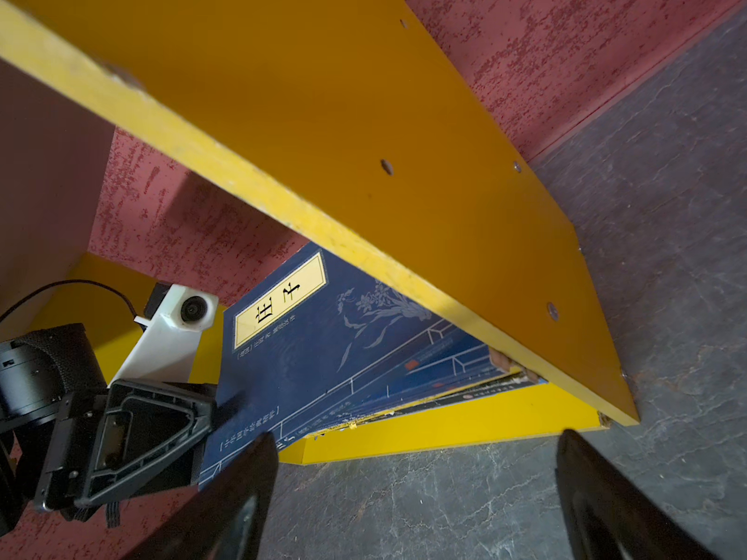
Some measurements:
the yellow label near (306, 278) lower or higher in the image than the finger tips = Higher.
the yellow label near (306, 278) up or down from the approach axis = Down.
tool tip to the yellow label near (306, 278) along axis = 159 millimetres.
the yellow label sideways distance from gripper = 81 millimetres to the left.
